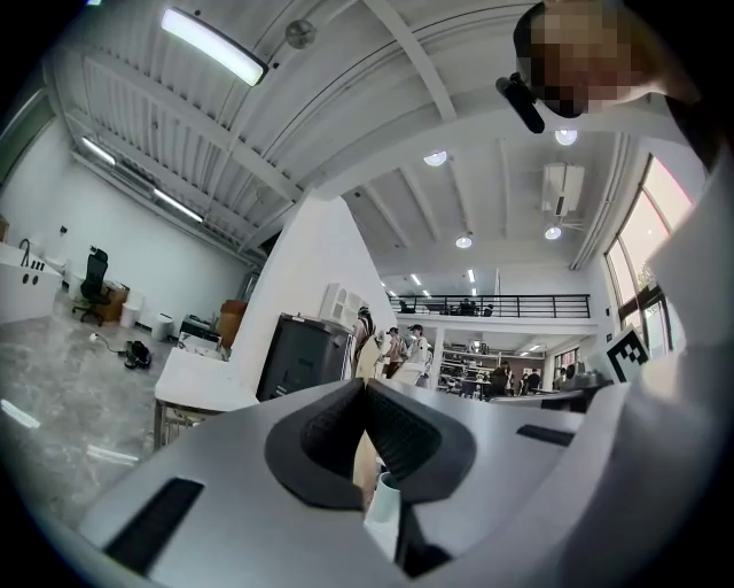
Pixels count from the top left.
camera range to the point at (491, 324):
5.0 m
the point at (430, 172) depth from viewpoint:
4.3 m
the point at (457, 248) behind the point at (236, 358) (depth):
5.2 m
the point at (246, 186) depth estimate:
2.1 m
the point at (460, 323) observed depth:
5.7 m
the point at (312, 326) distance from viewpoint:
1.3 m
